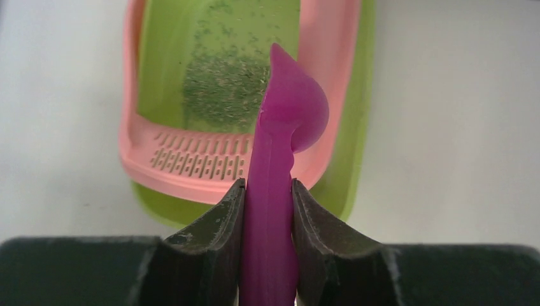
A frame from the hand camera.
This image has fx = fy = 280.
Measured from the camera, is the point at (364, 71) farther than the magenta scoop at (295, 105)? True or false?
True.

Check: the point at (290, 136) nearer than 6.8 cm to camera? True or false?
False.

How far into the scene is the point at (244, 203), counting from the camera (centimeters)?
The point at (244, 203) sits about 11.4 cm away.

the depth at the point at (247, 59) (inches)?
15.5 in from the camera.

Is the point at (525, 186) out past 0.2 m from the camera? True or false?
True.

